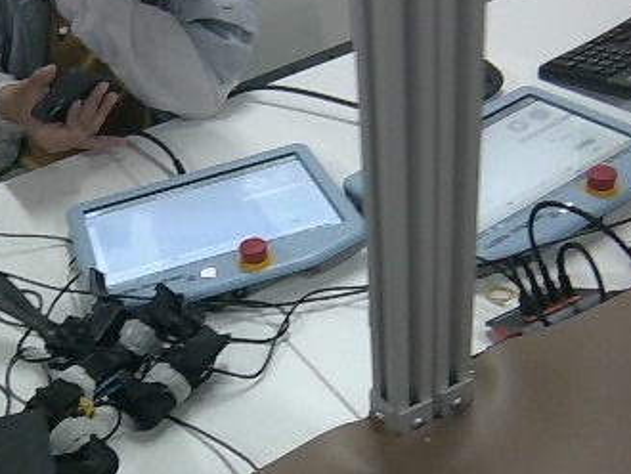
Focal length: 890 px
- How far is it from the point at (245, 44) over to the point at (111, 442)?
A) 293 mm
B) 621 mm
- B
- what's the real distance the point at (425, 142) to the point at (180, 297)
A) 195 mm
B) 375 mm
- B
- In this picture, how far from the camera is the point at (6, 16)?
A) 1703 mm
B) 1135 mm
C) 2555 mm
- B
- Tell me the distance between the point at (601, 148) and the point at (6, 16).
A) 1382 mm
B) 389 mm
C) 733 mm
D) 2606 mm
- C
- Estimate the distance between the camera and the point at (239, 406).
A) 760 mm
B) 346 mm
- A
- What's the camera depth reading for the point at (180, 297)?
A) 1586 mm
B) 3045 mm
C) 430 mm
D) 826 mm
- D
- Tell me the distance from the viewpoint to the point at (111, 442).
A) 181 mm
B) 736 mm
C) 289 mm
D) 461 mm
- B
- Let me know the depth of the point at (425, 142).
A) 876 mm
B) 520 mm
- B
